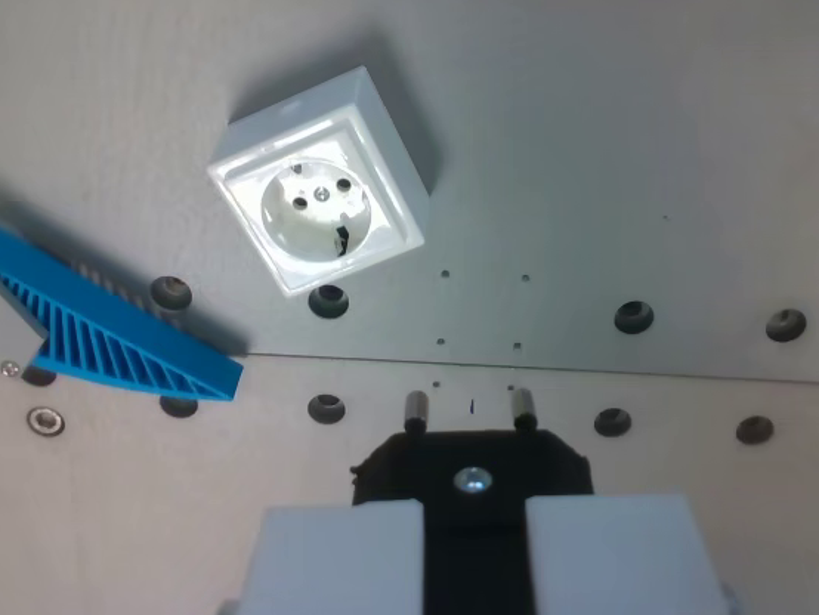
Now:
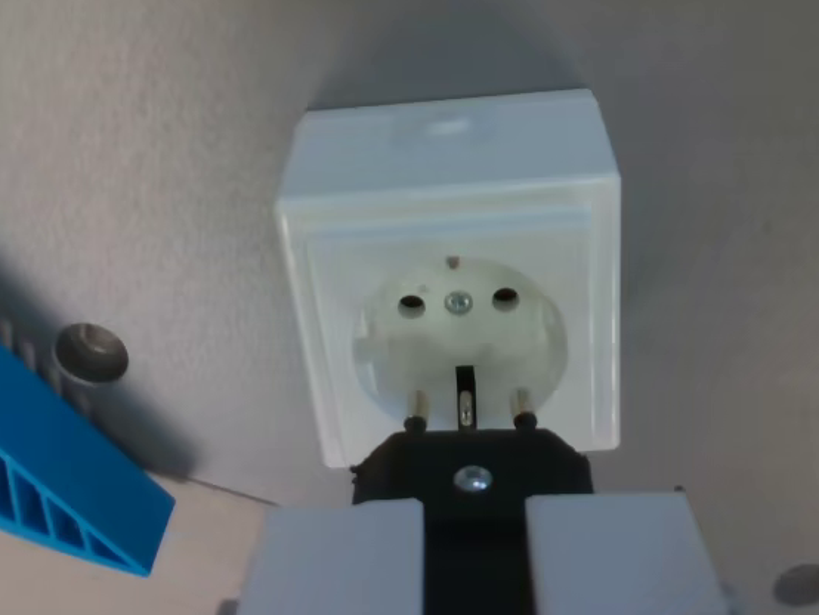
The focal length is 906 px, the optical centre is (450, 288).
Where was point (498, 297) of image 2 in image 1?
[340, 185]
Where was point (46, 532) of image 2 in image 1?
[169, 387]
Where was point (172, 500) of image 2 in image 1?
[241, 366]
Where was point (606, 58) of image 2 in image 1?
[363, 46]
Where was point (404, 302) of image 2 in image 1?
[295, 202]
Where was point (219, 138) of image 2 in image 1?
[191, 153]
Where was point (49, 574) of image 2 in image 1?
[194, 439]
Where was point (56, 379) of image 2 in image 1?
[157, 313]
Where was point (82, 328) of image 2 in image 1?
[162, 281]
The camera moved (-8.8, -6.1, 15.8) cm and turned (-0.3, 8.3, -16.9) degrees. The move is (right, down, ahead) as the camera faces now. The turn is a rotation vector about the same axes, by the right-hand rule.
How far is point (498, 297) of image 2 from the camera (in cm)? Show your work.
Match in image 1: (340, 185)
Lens distortion: small
Corrected for the turn = (340, 185) rotated by (0.3, -8.3, 16.9) degrees = (242, 130)
Parallax in x = 242 − 498 = -256 px
Pixels from centre = 242 − 450 = -208 px
Depth = (focal length × move right − pixels from centre × move ahead) ÷ parallax = (906 × (-8.8) − (-208) × 15.8) ÷ (-256) = (-7972.8 − (-3286.4)) ÷ (-256) = -4686.4 ÷ (-256) = 18.3 cm
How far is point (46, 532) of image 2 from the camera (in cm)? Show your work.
Match in image 1: (169, 387)
Lens distortion: small
Corrected for the turn = (169, 387) rotated by (0.3, -8.3, 16.9) degrees = (2, 277)
Parallax in y = 277 − 532 = -255 px
Pixels from centre = 277 − 288 = -11 px
Depth = (focal length × move down − pixels from centre × move ahead) ÷ parallax = (906 × (-6.1) − (-11) × 15.8) ÷ (-255) = (-5526.6 − (-173.8)) ÷ (-255) = -5352.8 ÷ (-255) = 21.0 cm
